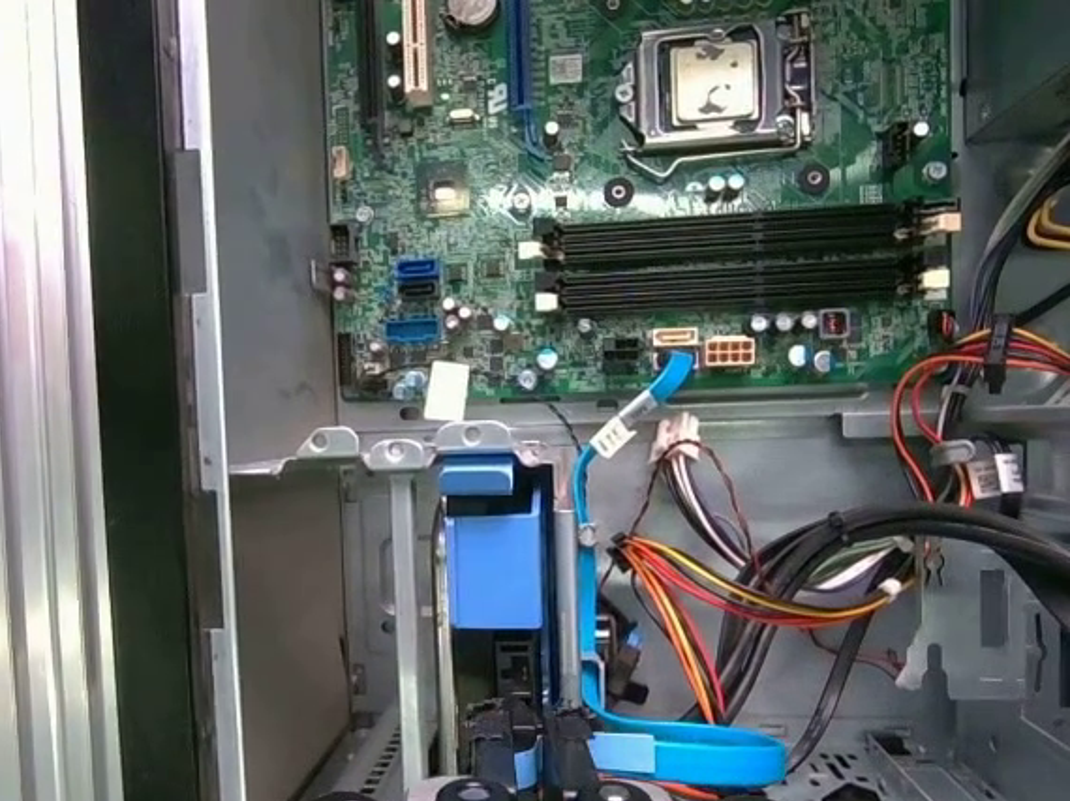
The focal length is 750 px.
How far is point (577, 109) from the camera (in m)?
0.30
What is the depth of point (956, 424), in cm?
27.0
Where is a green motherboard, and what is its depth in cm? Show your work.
Pixel: (584, 188)
Endpoints: (331, 201), (954, 194)
Apparent size = √((954 − 331)² + (201 − 194)²) = 623 px
True size ≈ 24.9 cm
Depth = focal length × true size / apparent size = 750 × 24.9 / 623 = 30.0 cm
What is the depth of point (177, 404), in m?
0.17
